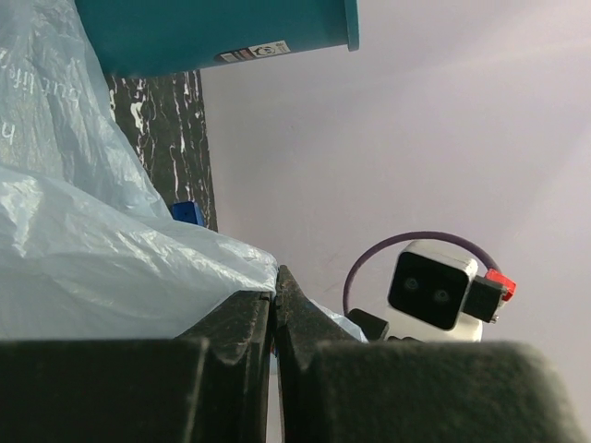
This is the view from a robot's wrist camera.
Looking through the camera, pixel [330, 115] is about 723 mm away.
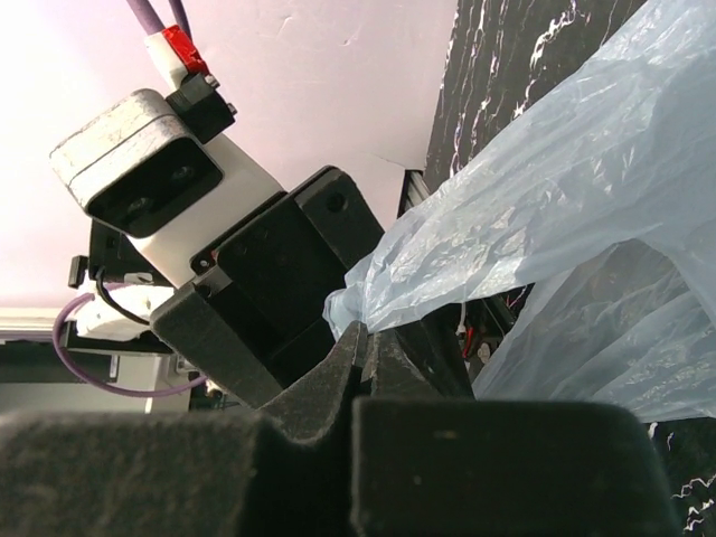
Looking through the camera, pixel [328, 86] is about 679 mm away.
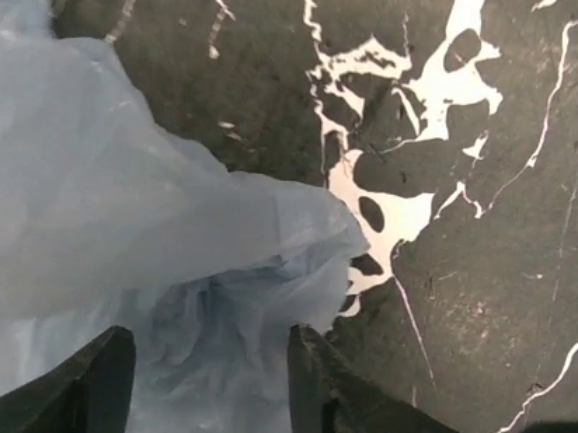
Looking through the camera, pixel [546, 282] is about 157 mm away.
